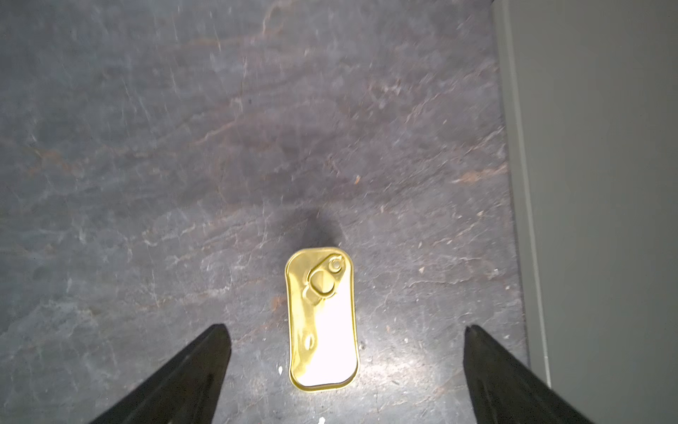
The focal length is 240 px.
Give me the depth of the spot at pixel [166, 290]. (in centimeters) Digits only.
22.4
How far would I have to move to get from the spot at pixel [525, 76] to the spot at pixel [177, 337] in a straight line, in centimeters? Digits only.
42.7
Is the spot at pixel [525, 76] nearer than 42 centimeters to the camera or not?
yes
